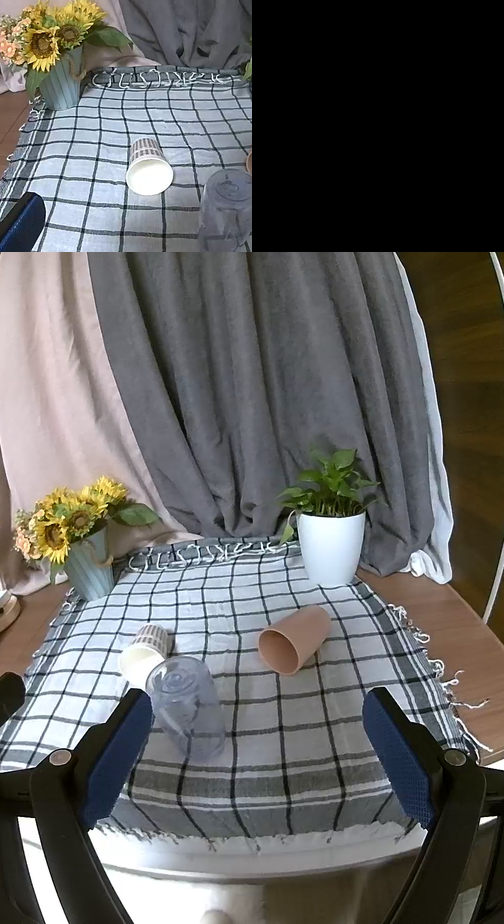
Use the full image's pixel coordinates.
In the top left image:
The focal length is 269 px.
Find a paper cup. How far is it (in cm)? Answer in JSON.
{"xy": [148, 167], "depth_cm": 41.1}
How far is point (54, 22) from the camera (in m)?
0.52
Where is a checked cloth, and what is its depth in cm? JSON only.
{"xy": [115, 241], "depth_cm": 35.0}
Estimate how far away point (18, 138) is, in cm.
56.4
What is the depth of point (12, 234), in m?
0.08
